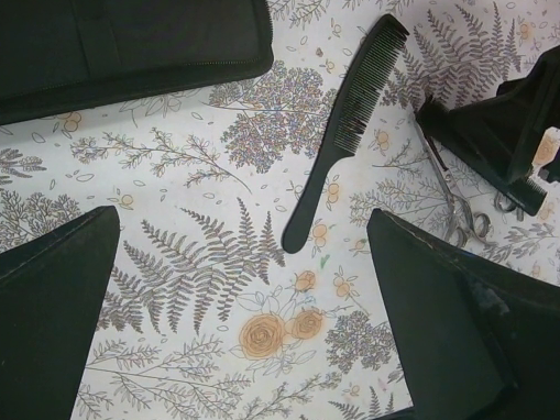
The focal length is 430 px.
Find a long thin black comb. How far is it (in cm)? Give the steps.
Pixel: (377, 55)
Edges: (288, 250), (394, 17)
Size in pixels = √((394 - 288)² + (250 - 17)²) = 256 px
Real size ≈ 20.5 cm
Distance from the camera = focal length × real size / size in pixels = 430 × 20.5 / 256 = 34.4 cm
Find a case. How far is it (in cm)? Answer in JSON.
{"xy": [47, 8], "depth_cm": 25.5}
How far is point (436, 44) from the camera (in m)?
0.36
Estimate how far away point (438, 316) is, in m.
0.10
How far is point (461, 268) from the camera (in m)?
0.09
